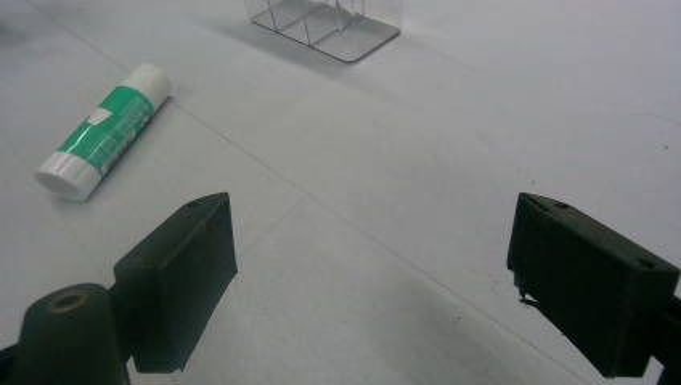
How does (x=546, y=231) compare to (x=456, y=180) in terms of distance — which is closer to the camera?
(x=546, y=231)

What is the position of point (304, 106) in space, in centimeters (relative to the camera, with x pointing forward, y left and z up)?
(22.3, 2.3, 5.4)

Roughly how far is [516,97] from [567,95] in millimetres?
29

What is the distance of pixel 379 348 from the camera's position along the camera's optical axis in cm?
13.0

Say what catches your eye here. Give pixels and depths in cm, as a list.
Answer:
- glue stick [103,130]: 19.3 cm

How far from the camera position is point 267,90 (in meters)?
0.24

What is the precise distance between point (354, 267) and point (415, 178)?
2.24 inches

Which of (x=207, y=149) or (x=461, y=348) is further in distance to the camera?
(x=207, y=149)

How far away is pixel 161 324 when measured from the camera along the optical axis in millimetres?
64

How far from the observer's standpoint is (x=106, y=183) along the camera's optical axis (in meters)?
0.20

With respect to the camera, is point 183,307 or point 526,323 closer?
point 183,307

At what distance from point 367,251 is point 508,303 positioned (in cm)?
6.0

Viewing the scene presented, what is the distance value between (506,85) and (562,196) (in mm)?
86

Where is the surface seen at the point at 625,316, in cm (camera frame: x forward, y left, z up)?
(6.3, -5.2, -2.3)

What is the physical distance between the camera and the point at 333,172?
186 millimetres

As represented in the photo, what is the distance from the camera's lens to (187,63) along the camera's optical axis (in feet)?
0.90

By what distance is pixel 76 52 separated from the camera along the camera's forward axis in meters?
0.31

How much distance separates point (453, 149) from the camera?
0.19 metres
